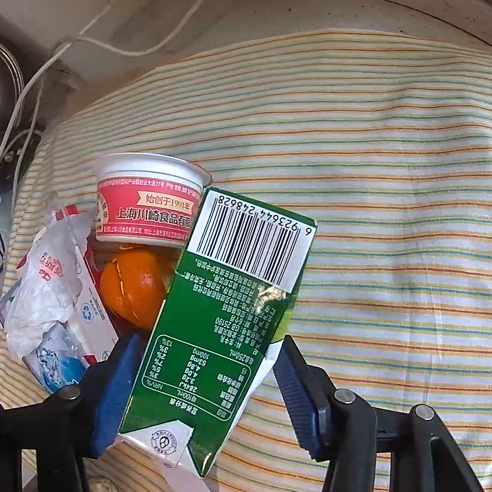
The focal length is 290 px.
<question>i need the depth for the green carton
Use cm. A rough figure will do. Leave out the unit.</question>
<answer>10</answer>
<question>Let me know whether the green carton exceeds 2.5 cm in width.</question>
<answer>yep</answer>
